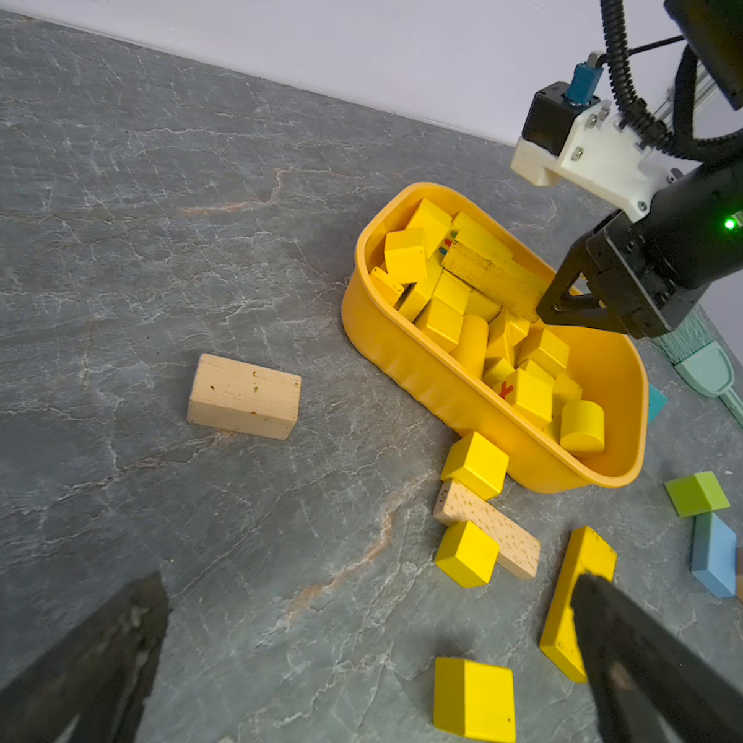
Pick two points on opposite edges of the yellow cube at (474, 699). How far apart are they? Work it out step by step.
Actual span ≈ 4.1 cm
Opposite edges: (434, 698), (514, 701)
Span in the image = sqrt((514 - 434)^2 + (701 - 698)^2) = 80 px
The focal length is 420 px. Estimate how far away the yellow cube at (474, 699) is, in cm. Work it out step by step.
Depth = focal length * actual span / span in the image = 420 * 4.1 / 80 = 21.5 cm
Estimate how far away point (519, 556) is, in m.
0.27
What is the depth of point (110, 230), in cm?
28.6
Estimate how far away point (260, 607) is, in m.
0.22
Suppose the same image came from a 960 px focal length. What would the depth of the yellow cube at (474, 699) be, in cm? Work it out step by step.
Depth = focal length * actual span / span in the image = 960 * 4.1 / 80 = 49.2 cm
